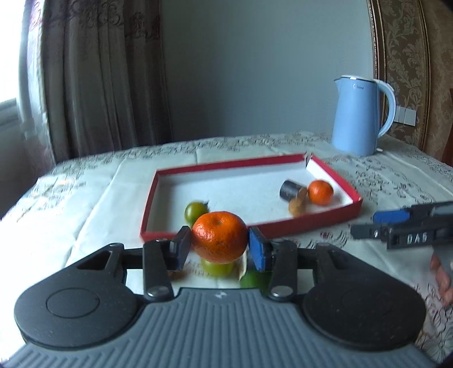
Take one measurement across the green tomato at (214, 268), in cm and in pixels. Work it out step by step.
Physical size ≈ 3.1 cm
Edges: (201, 267), (232, 270)
Apparent size = √((232 − 201)² + (270 − 267)²) = 31 px
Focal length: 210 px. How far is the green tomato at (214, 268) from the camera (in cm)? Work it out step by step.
Depth = focal length × physical size ÷ apparent size = 210 × 3.1 ÷ 31 = 21.0 cm
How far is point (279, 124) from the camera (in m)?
1.194
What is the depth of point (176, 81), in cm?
121.3
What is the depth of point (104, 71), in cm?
72.5
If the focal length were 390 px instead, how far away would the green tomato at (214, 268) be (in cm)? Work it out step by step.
Depth = focal length × physical size ÷ apparent size = 390 × 3.1 ÷ 31 = 39.0 cm
